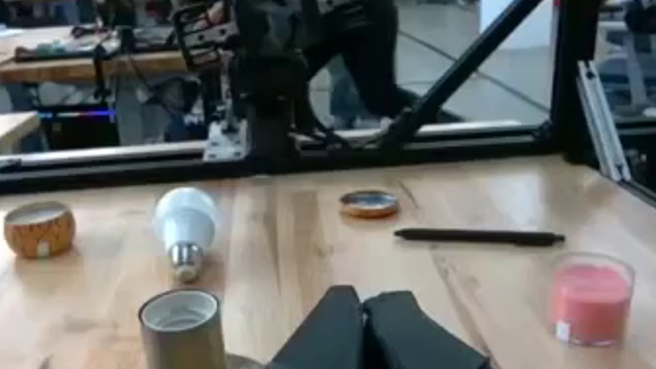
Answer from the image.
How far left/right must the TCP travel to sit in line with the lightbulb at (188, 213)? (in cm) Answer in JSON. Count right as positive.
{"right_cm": -11.0}
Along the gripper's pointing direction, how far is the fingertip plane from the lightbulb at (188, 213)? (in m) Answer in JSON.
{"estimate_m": 0.395}
